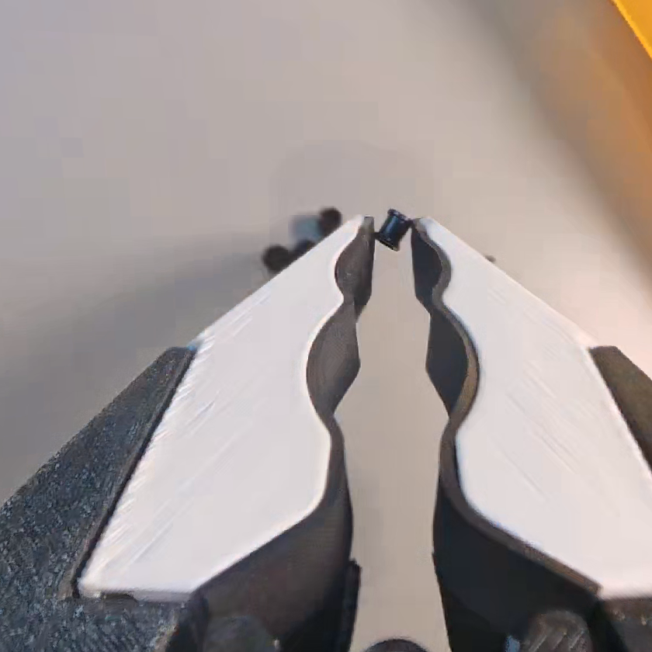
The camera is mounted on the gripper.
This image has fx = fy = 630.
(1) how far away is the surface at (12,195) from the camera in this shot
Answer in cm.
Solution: 18.0 cm
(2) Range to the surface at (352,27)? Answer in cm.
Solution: 18.4 cm
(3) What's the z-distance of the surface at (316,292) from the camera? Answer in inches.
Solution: 4.3 in
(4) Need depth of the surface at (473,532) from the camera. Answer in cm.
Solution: 7.0 cm
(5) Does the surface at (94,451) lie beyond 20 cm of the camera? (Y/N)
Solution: N
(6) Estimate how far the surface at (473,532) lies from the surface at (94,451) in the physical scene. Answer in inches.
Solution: 1.9 in
